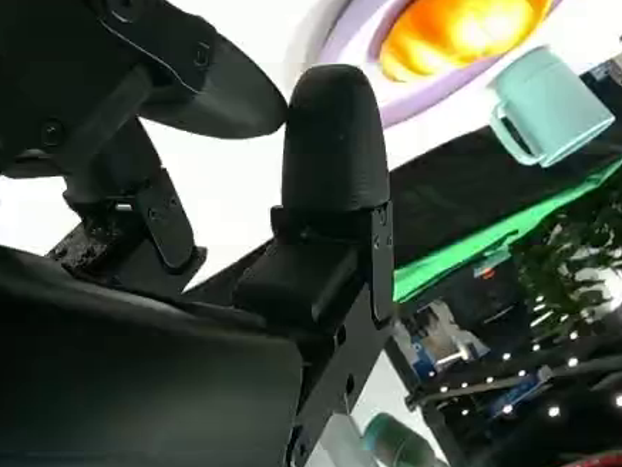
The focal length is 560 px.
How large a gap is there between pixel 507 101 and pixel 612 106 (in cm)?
70.5

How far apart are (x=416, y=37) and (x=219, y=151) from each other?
135 millimetres

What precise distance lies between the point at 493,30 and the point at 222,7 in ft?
0.47

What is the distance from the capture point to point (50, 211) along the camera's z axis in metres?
0.31

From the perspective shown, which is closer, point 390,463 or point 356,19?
point 356,19

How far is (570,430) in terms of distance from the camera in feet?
16.37

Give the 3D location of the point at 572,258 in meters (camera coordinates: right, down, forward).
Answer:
(1.928, 0.181, 4.104)

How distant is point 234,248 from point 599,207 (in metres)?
4.12

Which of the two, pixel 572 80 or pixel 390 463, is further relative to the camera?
pixel 390 463

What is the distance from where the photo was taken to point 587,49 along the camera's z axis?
2.074ft

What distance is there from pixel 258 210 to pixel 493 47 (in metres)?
0.25

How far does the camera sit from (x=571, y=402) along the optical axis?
4.95m

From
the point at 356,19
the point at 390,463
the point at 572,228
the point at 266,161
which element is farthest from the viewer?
the point at 572,228

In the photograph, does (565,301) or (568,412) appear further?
(568,412)

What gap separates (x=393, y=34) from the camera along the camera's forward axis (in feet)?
0.99

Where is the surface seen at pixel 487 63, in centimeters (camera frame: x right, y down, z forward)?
(12.9, -12.4, 40.0)

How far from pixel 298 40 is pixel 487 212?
77.3cm

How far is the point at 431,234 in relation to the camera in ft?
3.13

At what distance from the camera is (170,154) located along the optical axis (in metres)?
0.32

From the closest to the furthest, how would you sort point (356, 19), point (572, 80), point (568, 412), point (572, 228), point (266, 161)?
point (356, 19)
point (266, 161)
point (572, 80)
point (572, 228)
point (568, 412)

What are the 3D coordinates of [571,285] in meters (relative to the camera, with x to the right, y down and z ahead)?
(1.909, 0.379, 4.096)

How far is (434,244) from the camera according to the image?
952 millimetres

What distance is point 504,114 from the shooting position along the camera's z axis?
54.4 centimetres
